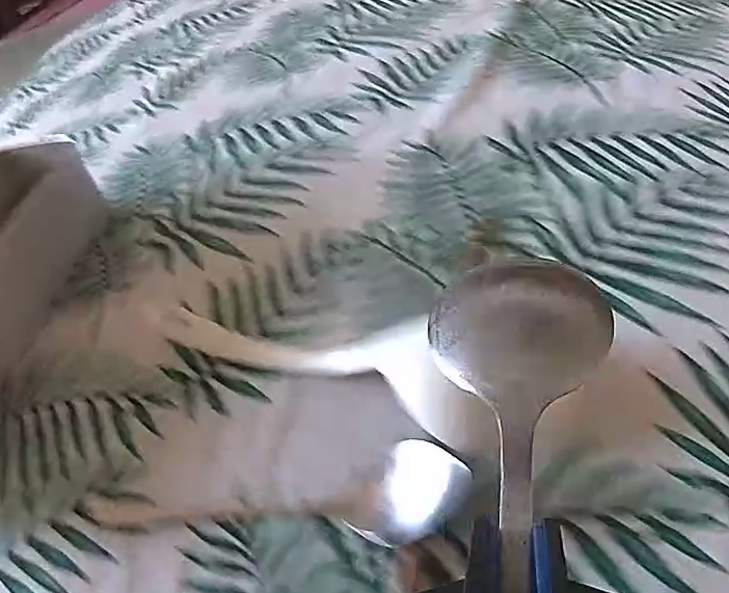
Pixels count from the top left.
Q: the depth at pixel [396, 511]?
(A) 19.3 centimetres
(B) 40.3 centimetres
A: (A)
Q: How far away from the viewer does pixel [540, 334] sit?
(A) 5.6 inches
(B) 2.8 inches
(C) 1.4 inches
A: (A)
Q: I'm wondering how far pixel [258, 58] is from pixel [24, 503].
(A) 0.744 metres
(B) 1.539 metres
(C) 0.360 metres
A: (C)
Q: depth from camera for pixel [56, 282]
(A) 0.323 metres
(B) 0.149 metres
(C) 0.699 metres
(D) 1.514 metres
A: (A)
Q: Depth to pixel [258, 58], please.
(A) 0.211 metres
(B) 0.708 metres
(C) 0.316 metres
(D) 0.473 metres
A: (D)
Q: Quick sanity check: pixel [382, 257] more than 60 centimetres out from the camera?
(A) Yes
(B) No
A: (B)
